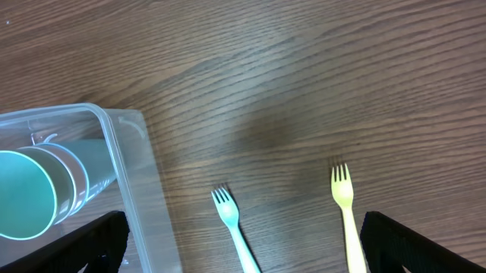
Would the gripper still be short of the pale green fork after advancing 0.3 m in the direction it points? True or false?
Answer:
False.
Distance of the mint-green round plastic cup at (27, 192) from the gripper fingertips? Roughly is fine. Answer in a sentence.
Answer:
The gap is 0.22 m.
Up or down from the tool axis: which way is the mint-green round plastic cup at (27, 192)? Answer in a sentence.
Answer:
Move the gripper down.
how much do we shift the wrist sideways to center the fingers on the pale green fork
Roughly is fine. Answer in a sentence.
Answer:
That's 0.12 m right.
